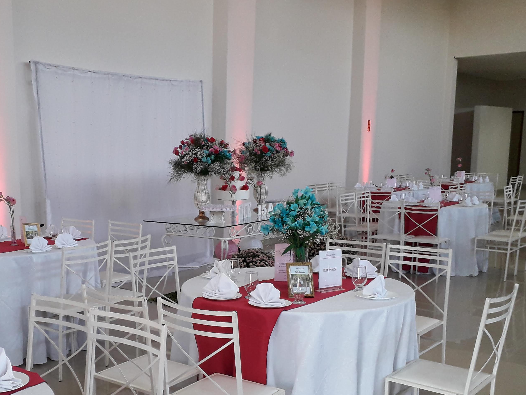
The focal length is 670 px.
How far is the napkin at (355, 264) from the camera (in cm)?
379.8
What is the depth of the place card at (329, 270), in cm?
355.8
